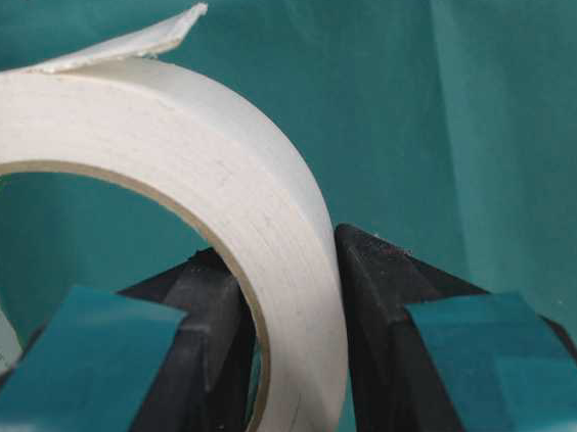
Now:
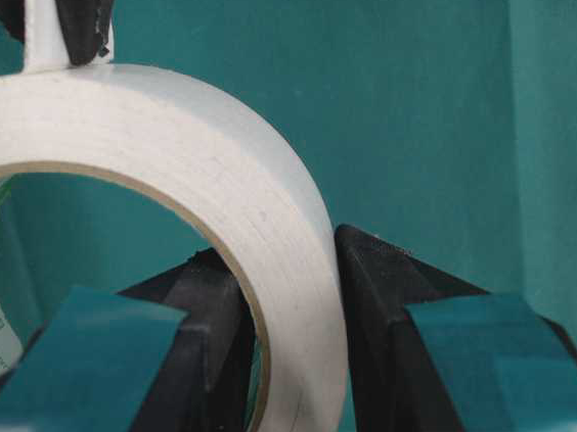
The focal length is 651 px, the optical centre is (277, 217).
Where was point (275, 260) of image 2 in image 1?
moved
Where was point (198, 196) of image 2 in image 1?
moved
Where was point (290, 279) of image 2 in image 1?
moved
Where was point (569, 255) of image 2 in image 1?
[539, 253]
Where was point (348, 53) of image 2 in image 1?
[319, 74]
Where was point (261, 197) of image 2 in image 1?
moved
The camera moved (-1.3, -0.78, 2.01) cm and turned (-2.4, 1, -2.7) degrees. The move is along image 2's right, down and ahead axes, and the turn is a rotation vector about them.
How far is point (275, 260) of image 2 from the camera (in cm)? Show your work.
Same point in image 1: it moved, so can't triangulate
Estimated depth ~ 11.4 cm
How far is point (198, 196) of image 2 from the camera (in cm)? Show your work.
Same point in image 1: it moved, so can't triangulate
Estimated depth ~ 11.0 cm
